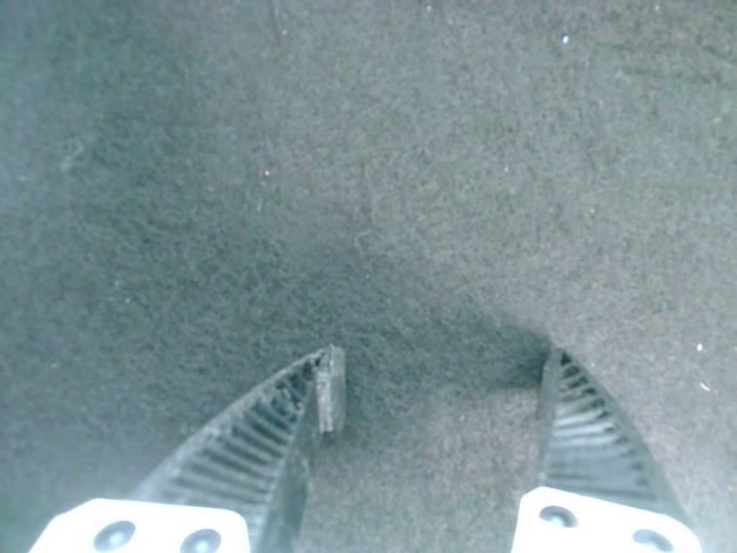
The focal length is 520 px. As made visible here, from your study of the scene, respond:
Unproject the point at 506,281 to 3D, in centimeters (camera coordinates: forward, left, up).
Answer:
(14.2, -3.4, -0.1)

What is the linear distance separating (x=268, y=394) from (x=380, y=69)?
0.09 metres

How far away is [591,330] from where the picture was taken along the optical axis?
5.57 inches

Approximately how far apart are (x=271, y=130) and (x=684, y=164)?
108 mm

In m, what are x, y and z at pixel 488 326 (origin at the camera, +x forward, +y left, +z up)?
(0.143, -0.029, -0.014)

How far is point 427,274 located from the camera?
0.14 m

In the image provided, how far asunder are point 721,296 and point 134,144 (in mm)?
164

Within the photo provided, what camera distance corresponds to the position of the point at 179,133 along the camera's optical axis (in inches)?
5.63

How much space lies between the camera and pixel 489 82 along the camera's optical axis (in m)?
0.14

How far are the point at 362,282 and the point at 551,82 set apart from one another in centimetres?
7.2

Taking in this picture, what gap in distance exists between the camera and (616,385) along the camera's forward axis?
0.466ft

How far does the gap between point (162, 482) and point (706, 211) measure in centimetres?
14.0

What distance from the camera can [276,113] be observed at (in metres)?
0.14

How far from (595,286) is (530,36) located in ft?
0.22

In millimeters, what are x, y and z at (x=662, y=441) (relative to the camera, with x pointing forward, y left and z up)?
(142, -76, -45)

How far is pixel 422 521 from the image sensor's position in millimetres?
147

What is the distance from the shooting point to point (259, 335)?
0.477ft

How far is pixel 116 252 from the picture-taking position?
0.15m
